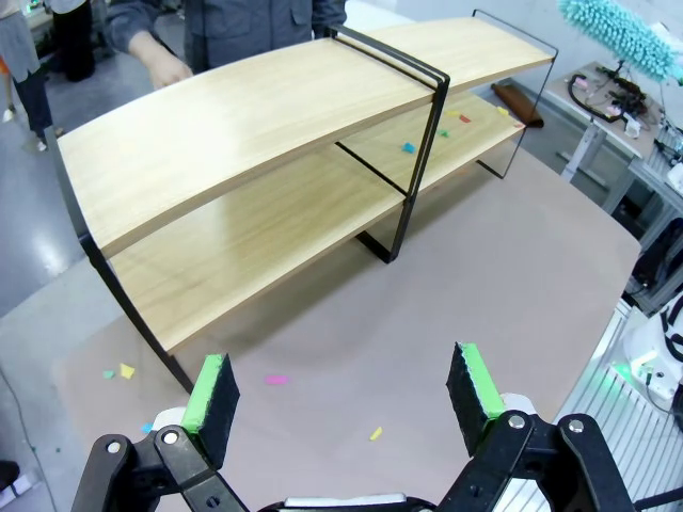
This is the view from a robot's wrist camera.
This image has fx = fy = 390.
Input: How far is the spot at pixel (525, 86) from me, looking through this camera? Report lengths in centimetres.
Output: 262.3 cm
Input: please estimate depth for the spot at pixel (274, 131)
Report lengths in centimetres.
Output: 34.2 cm
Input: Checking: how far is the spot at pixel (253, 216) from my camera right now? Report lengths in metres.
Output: 0.520 m
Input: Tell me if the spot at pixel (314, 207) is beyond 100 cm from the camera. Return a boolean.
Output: false
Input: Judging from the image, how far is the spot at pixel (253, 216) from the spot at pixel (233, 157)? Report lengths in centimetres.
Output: 20.8 cm
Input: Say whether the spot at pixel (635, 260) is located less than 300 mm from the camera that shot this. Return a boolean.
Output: false
